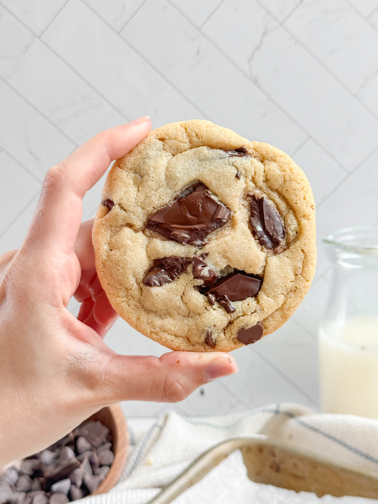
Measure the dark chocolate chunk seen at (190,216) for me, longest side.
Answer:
3.2 cm.
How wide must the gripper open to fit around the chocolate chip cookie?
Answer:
8.9 cm.
